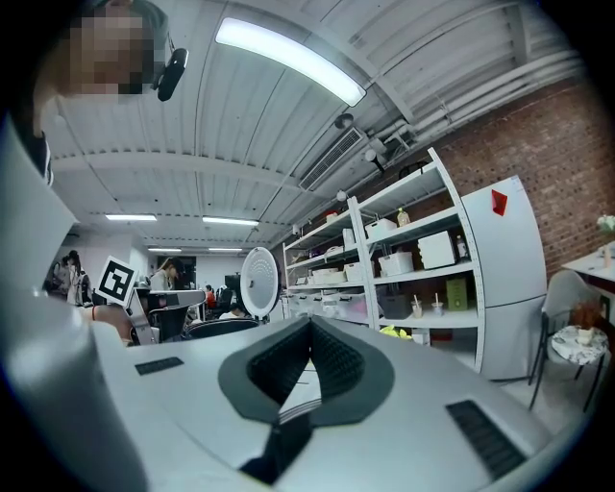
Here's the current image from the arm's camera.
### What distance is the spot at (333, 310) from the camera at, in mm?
In this image, the depth of the spot at (333, 310) is roughly 1747 mm.

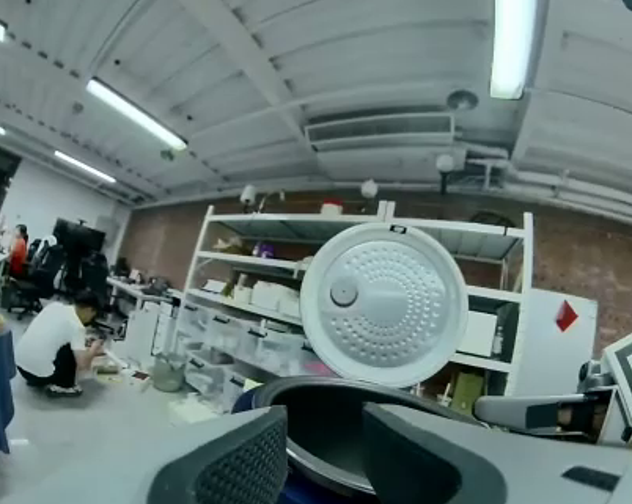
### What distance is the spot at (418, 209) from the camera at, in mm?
In this image, the depth of the spot at (418, 209) is roughly 2245 mm.

